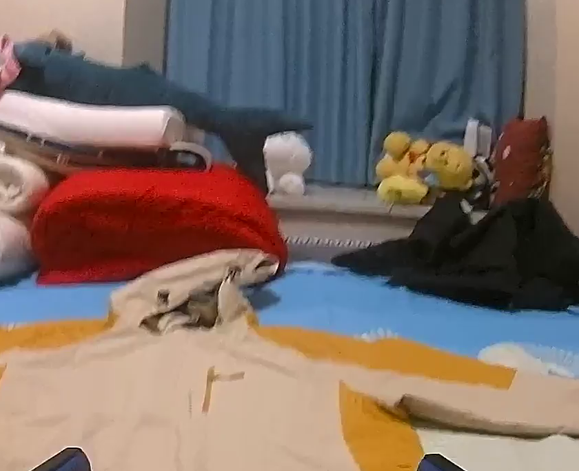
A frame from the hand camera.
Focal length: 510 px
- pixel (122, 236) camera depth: 1.117 metres
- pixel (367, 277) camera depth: 1.349 metres
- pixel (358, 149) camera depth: 2.363 metres
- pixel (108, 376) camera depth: 0.652 metres
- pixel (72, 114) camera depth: 1.204 metres
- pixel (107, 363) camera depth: 0.688 metres
